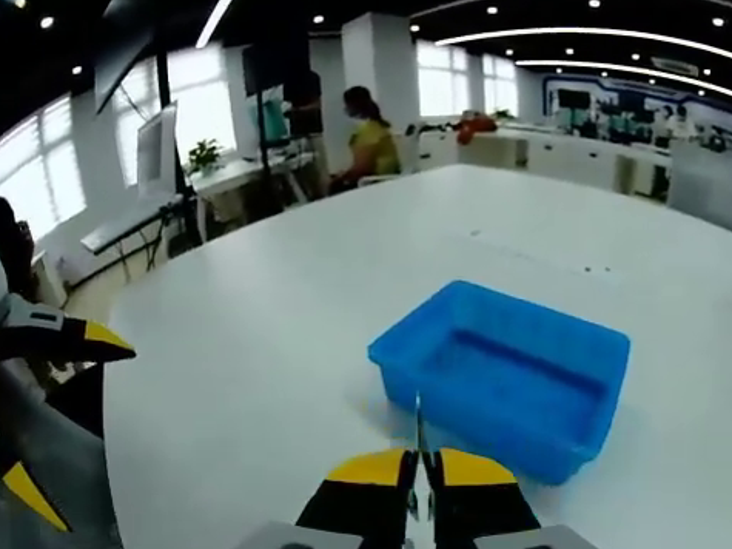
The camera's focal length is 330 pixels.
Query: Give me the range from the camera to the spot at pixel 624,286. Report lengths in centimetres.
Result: 32.2
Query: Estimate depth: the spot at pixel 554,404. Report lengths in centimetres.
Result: 20.4
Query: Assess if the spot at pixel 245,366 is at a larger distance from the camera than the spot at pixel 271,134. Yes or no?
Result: No.
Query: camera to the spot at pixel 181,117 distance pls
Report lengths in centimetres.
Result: 335.0
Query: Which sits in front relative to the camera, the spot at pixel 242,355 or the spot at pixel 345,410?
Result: spot at pixel 345,410
